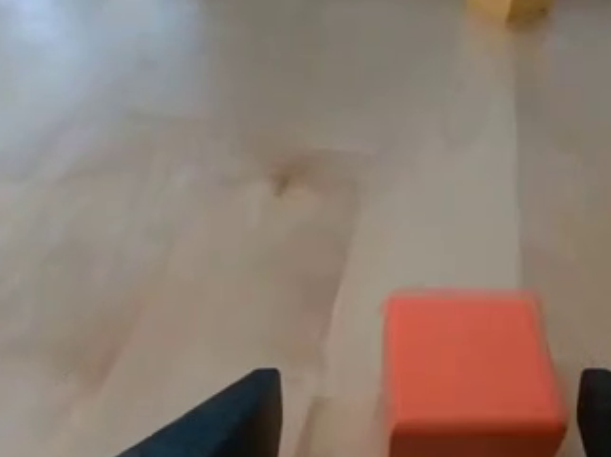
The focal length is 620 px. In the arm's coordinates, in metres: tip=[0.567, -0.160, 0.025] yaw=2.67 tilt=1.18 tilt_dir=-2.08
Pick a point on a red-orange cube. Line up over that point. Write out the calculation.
Red-orange cube: pixel (469, 399)
Spot straight below the gripper: (426, 405)
Gap right in the picture ≈ 0.004 m
Gap up in the picture ≈ -0.008 m
Picture right, in the arm's axes = (cos(yaw), sin(yaw)) = (cos(2.67), sin(2.67)) = (-0.891, 0.454)
Picture up, in the arm's axes = (-sin(yaw), cos(yaw)) = (-0.454, -0.891)
Move = gap right × picture right + gap up × picture up = 0.004 × (-0.891, 0.454) + (-0.008) × (-0.454, -0.891) = (0.000, 0.009) m
Target = tip + move = (0.567, -0.160) + (0.000, 0.009) = (0.567, -0.151) m
Distance to move = √(0.000² + 0.009²) = 0.009 m
Lined up already (within 0.02 m)? 0.009 < 0.02, so yes
